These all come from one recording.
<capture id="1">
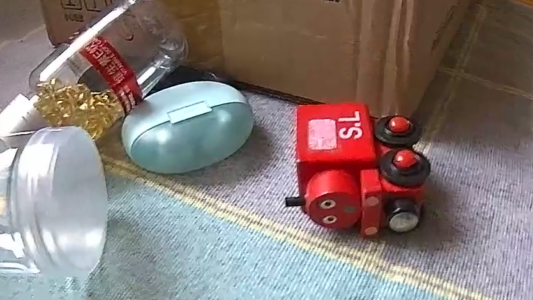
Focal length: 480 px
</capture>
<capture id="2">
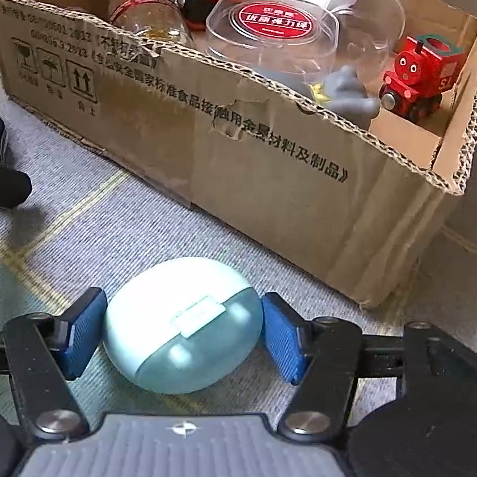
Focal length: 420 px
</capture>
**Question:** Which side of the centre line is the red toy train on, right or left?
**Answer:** right

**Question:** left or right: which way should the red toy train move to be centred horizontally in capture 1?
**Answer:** left

